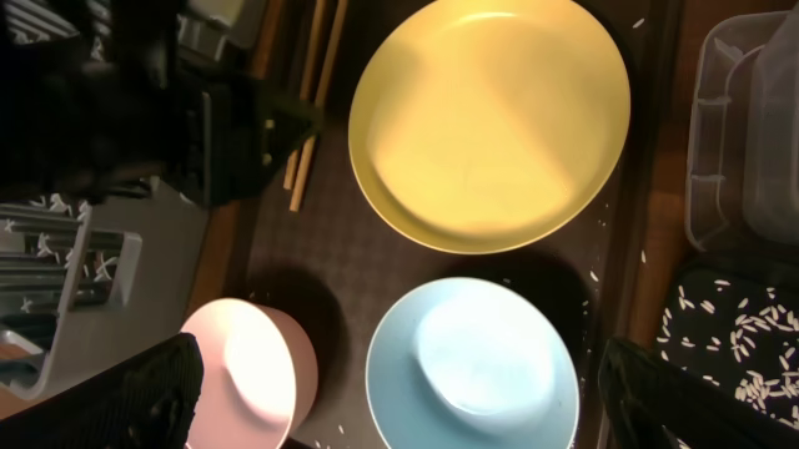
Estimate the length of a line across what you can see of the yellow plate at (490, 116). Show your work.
Physical size ≈ 18.4 cm
Edge pixels: (350, 126), (627, 126)
Apparent size = 627 − 350 = 277 px
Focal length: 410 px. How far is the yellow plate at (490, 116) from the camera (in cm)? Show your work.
Distance from the camera = focal length × physical size / apparent size = 410 × 18.4 / 277 = 27.2 cm
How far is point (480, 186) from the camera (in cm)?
27.9
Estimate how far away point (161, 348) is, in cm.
8.2
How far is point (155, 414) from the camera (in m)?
0.08
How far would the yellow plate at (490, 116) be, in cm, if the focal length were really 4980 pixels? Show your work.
Distance from the camera = focal length × physical size / apparent size = 4980 × 18.4 / 277 = 330.8 cm
